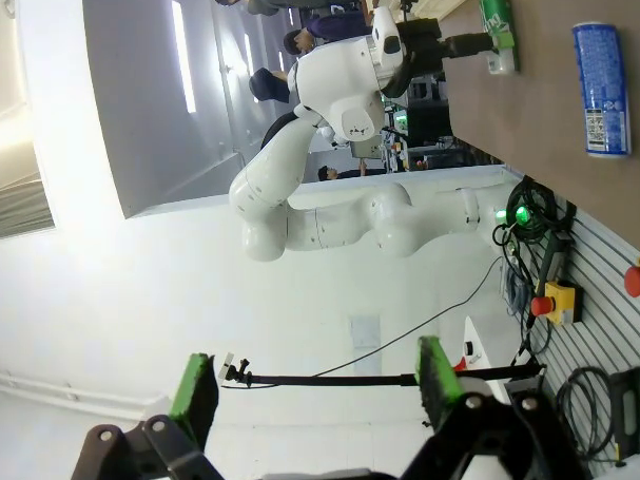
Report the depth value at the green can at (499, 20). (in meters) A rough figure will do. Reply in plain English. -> From the lens, the green can at (499, 20) is about 0.47 m away.
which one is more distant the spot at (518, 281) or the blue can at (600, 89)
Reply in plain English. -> Comparing how far the spot at (518, 281) and the blue can at (600, 89) are from the camera, the farther is the spot at (518, 281).
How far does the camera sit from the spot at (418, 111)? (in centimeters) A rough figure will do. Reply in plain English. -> The spot at (418, 111) appears at a camera distance of 295 cm.
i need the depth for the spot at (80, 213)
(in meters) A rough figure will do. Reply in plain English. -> The spot at (80, 213) sits 1.98 m from the camera.
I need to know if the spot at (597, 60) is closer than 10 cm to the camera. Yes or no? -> No.
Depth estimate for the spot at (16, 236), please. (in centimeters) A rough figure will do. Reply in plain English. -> From the lens, the spot at (16, 236) is about 207 cm away.
